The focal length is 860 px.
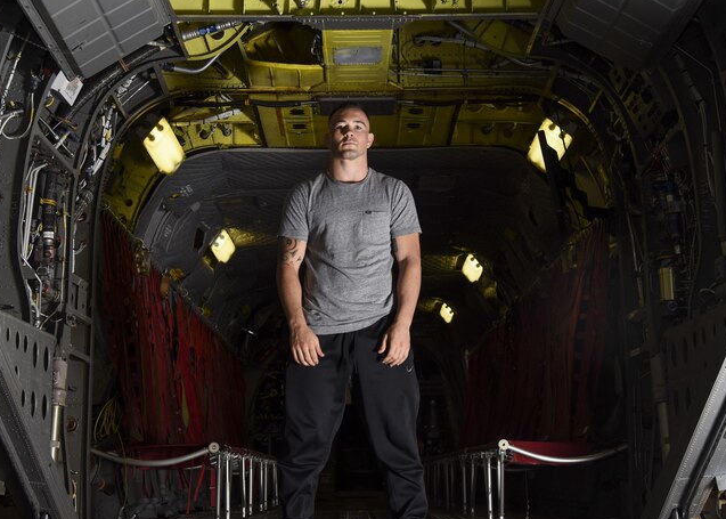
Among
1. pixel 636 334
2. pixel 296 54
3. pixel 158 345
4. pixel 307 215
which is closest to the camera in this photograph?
pixel 307 215

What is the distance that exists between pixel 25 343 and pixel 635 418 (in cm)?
381

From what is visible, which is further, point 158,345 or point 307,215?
point 158,345

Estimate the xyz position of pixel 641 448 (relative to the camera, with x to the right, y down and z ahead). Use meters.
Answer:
(1.79, 1.22, 5.54)

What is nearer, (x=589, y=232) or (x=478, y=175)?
(x=589, y=232)

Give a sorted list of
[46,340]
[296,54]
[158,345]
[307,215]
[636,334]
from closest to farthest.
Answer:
[307,215] → [46,340] → [636,334] → [296,54] → [158,345]

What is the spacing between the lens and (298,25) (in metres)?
6.92

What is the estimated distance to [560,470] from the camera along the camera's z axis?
808 cm

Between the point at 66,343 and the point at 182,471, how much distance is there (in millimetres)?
4245

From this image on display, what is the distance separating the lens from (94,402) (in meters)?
7.01

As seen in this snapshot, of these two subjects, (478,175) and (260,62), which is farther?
(478,175)

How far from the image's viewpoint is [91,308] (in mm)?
5942

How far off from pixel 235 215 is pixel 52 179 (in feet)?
15.7

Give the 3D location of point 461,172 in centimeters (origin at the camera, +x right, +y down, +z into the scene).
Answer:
(101, -89, 883)

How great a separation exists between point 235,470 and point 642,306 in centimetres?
524

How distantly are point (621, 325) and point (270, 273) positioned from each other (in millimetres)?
7638

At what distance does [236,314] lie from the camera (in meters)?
13.8

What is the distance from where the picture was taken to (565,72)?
6.18 meters

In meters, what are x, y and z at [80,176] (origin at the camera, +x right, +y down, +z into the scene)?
(-1.93, -0.57, 5.81)

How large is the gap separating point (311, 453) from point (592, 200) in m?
4.62

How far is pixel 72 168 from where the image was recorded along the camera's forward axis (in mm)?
5493

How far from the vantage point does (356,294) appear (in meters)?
4.03

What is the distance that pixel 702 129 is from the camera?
4.84 metres
